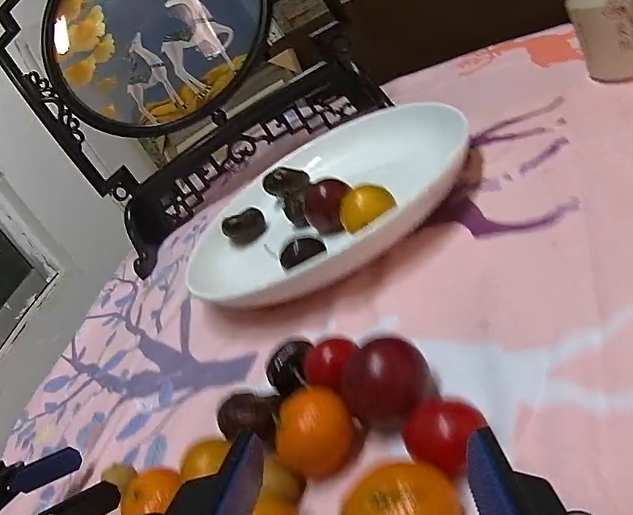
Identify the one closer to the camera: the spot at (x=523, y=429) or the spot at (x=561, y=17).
spot at (x=523, y=429)

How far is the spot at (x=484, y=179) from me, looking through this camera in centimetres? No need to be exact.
29

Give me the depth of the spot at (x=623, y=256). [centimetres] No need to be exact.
18

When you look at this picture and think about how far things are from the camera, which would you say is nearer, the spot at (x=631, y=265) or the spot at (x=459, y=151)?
spot at (x=631, y=265)

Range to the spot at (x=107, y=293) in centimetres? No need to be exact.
61

